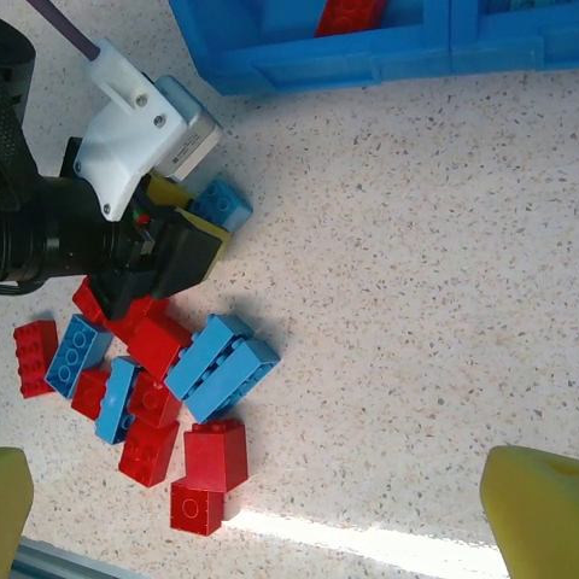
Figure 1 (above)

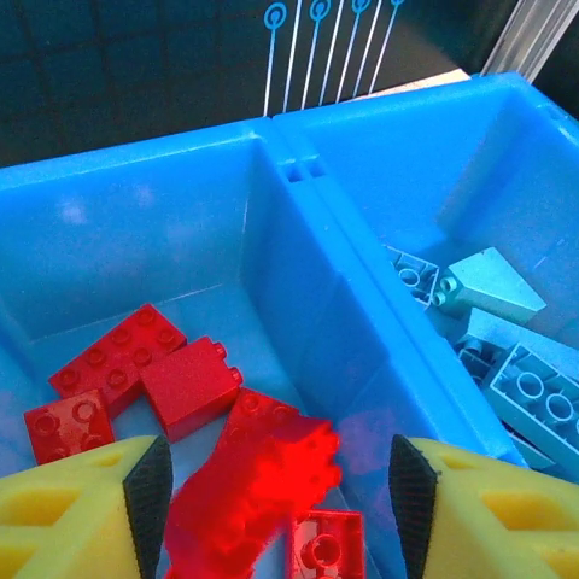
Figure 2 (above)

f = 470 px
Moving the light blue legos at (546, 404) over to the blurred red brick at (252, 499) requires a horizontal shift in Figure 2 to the left.
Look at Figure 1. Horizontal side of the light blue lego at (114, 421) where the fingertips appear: right
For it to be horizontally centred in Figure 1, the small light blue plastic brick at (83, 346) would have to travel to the right.
